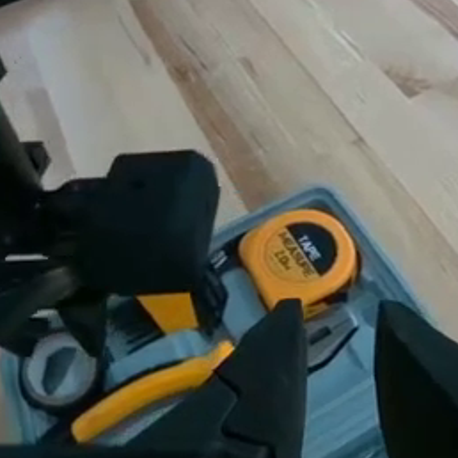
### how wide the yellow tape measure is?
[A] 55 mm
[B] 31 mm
A

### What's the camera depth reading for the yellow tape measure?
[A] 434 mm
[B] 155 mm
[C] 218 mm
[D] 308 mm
D

